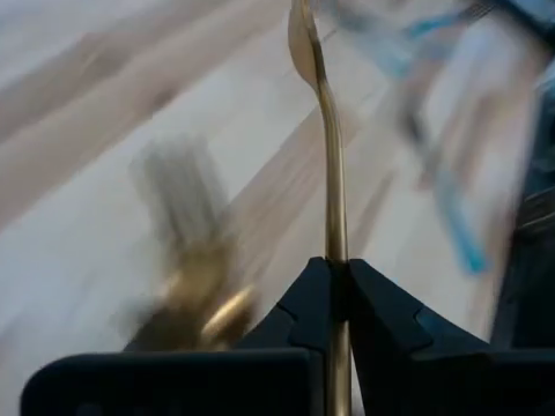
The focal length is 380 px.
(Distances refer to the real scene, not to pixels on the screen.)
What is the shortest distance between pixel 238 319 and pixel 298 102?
21.5 centimetres

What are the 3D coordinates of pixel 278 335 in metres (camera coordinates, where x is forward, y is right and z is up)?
(0.063, 0.000, -0.022)

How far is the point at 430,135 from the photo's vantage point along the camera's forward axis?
0.417 m

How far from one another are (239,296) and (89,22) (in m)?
0.256

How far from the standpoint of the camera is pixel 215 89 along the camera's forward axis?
1.095 feet

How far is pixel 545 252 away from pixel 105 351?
0.404 metres

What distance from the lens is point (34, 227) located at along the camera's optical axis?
0.234 metres

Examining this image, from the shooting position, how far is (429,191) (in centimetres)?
37.4

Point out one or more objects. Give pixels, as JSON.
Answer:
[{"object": "gold utensil", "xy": [333, 173]}]

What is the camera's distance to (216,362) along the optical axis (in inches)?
1.39

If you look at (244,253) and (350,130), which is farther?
(350,130)

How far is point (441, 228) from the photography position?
0.355 metres

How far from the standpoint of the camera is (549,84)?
56.3 cm

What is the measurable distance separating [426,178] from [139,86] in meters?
0.282

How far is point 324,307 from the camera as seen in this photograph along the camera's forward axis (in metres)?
0.073

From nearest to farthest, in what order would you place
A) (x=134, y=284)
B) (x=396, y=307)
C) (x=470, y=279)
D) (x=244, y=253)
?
(x=396, y=307) < (x=134, y=284) < (x=244, y=253) < (x=470, y=279)

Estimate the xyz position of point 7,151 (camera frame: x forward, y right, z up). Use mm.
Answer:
(249, -171, 36)

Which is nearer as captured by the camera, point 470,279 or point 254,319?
point 254,319
